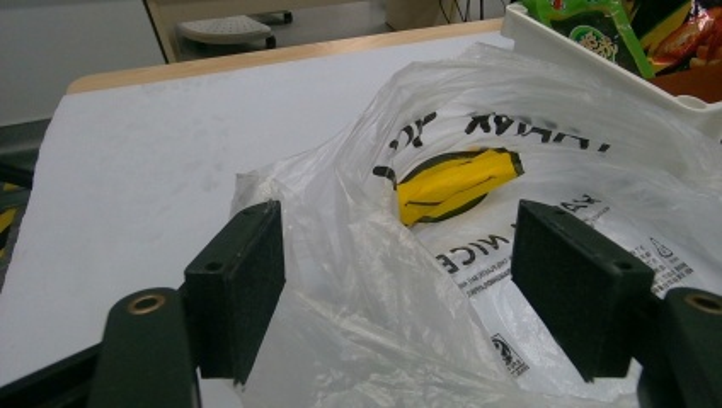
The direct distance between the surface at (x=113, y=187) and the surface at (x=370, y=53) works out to 0.311 m.
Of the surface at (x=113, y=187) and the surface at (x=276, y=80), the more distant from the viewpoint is the surface at (x=276, y=80).
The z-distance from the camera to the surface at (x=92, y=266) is 0.223 m.
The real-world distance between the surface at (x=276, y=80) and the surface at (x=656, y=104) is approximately 0.325 m.
